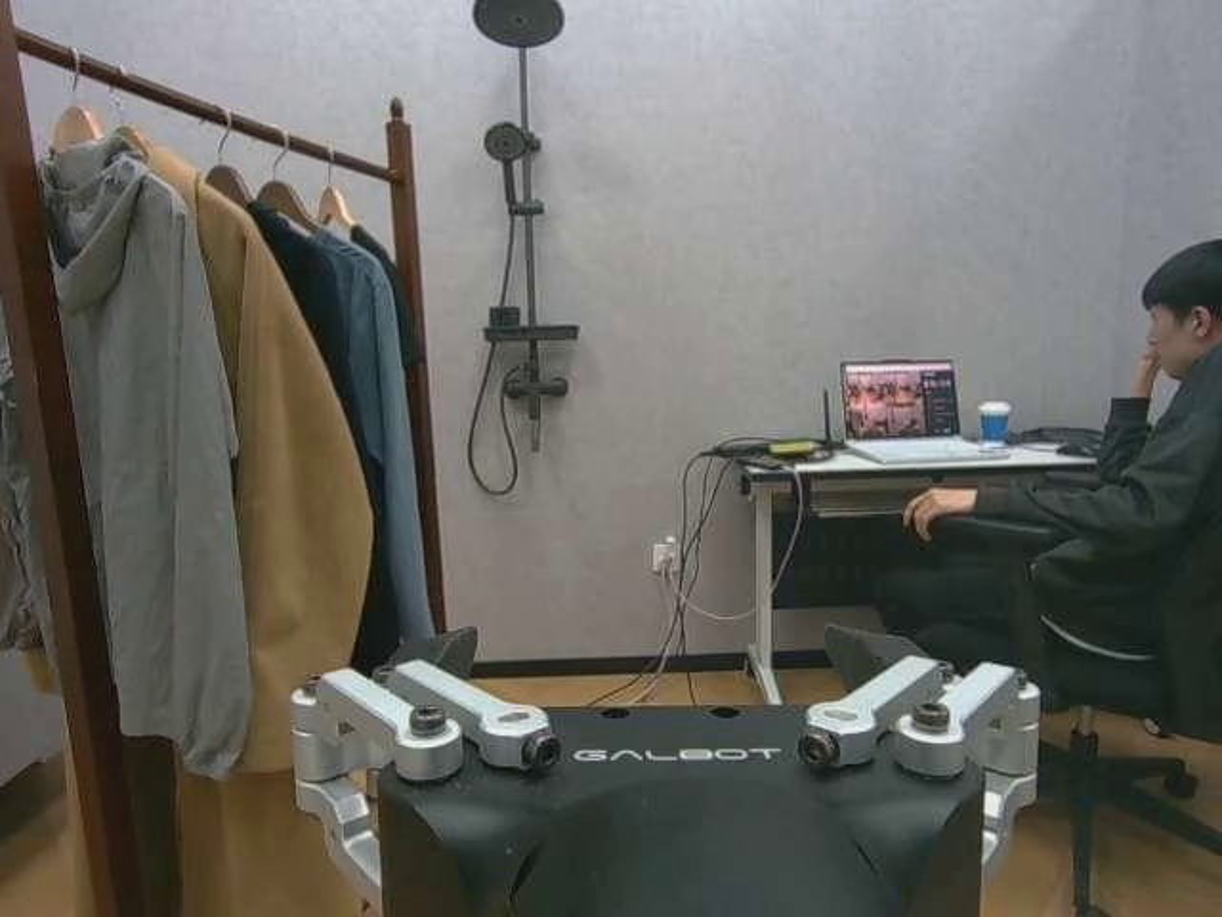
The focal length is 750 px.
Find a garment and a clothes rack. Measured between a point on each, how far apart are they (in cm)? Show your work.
Garment: pixel (146, 371), depth ≈ 81.5 cm
Clothes rack: pixel (27, 287), depth ≈ 80.6 cm
Gap in the image plane ≈ 15.4 cm
Depth gap = 81.5 - 80.6 = 0.9 cm
Distance = √(gap in the image plane² + depth gap²) = √(15.4² + 0.9²) = 15.4 cm
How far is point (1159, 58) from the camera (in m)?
2.11
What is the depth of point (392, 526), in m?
1.10
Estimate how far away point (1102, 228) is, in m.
2.27
